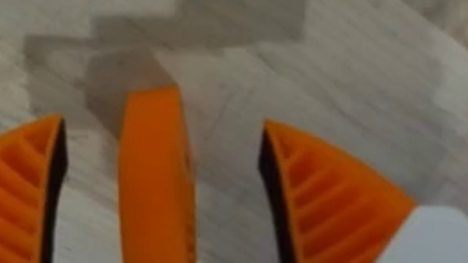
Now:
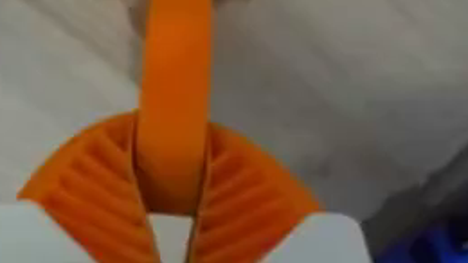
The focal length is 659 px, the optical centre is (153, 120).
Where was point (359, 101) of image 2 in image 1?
hidden
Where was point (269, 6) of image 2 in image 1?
[234, 132]
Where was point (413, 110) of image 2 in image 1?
hidden
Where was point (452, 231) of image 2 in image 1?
out of view
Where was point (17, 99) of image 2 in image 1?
hidden
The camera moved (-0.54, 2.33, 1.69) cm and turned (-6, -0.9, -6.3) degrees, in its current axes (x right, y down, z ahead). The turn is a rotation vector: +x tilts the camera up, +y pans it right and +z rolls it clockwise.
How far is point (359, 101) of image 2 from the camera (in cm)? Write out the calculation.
Same point in image 1: hidden, so can't triangulate
Depth ~ 26.3 cm
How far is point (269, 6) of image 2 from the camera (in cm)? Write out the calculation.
Same point in image 1: (234, 132)
Lens distortion: small
With the camera's turn undone = (234, 132) rotated by (6, 0.9, 6.3) degrees = (247, 72)
Disparity in y = 72 - 6 = 66 px
Pixels from centre = 72 - 120 = -48 px
Depth = (focal length * move down - pixels from centre * move ahead) / disparity = (659 * 2.33 - (-48) * 1.69) / 66 = (1535.47 - (-81.12)) / 66 = 1616.59 / 66 = 24.5 cm
